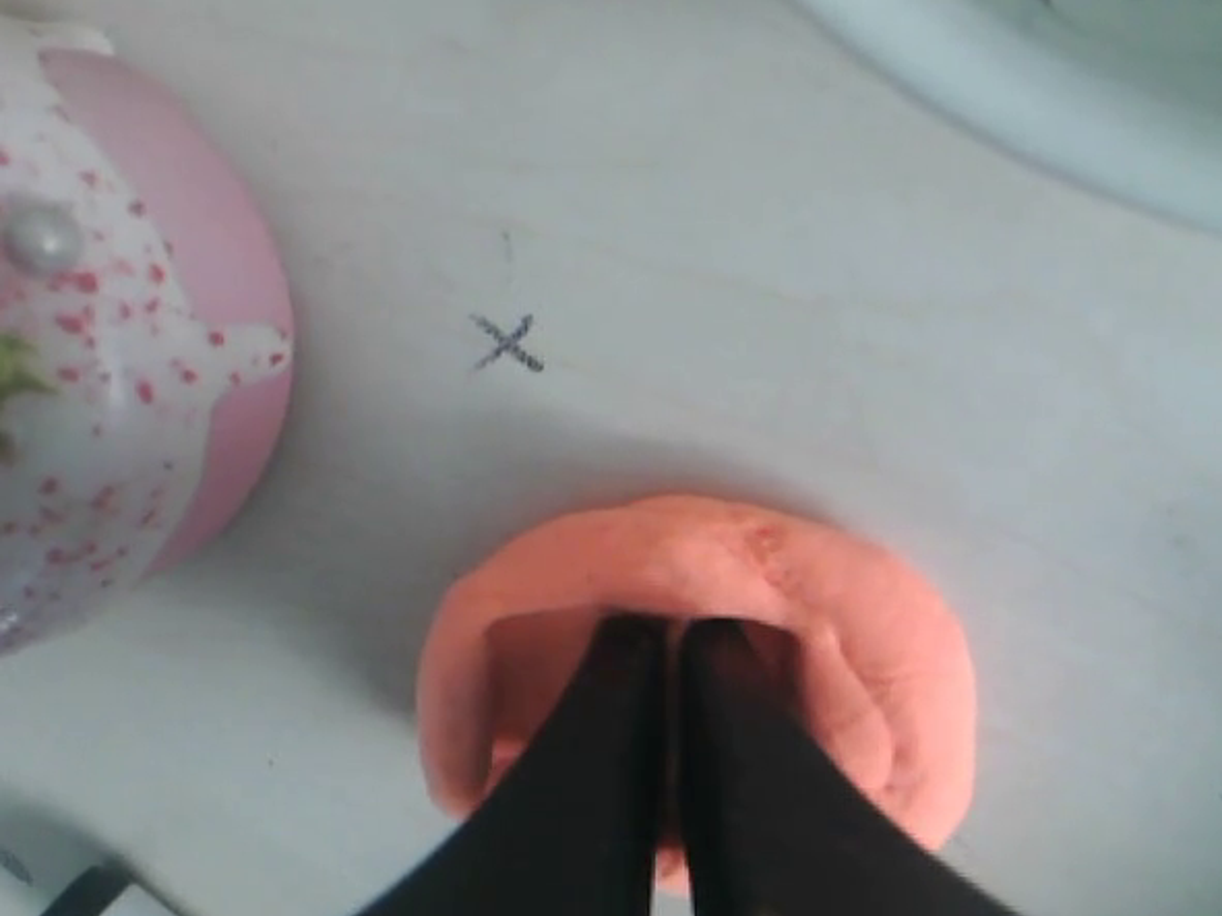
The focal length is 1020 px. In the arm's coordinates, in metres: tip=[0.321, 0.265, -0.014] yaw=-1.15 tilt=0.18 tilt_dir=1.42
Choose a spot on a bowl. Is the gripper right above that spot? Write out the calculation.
Bowl: pixel (1214, 52)
Spot straight below the gripper: (677, 676)
Offset right in the picture: about 0.047 m
Offset up in the picture: about 0.073 m
Picture right, in the arm's axes = (cos(yaw), sin(yaw)) = (cos(-1.15), sin(-1.15)) = (0.408, -0.913)
Picture up, in the arm's axes = (-sin(yaw), cos(yaw)) = (0.913, 0.408)
Move = offset right * picture right + offset up * picture up = 0.047 * (0.408, -0.913) + 0.073 * (0.913, 0.408) = (0.086, -0.013) m
Goal = tip + move = (0.321, 0.265) + (0.086, -0.013) = (0.407, 0.252) m
Distance to move = sqrt(0.086^2 + (-0.013)^2) = 0.087 m
Lined up (within 0.02 m)? 0.087 >= 0.02, so no
